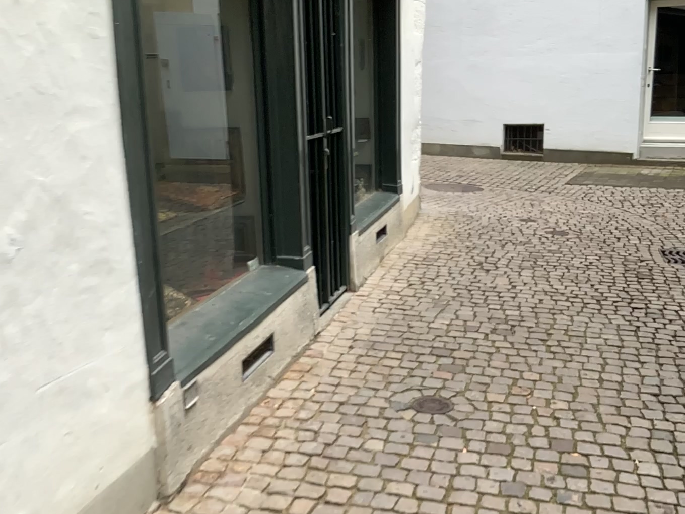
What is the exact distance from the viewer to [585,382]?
3.81 m

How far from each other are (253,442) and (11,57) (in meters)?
1.77

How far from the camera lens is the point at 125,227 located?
2.54m

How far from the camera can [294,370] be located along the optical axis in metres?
3.98

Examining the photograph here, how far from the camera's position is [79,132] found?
7.49ft

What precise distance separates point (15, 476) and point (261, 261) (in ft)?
7.50

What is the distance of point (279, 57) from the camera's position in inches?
160

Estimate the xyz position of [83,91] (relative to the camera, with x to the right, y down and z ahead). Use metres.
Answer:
(-0.73, -0.47, 2.30)

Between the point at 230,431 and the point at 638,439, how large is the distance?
1653mm

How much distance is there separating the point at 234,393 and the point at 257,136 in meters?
1.35

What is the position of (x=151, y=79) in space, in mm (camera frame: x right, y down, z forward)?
(-951, -880, 4045)

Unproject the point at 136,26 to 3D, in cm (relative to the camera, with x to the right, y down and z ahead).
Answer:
(-66, -74, 260)

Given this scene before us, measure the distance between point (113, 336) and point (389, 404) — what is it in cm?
148

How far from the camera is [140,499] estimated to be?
8.62ft

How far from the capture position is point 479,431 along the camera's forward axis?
3.29m

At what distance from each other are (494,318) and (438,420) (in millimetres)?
1535

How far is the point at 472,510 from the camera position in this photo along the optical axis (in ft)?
8.83

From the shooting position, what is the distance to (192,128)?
4.12 meters
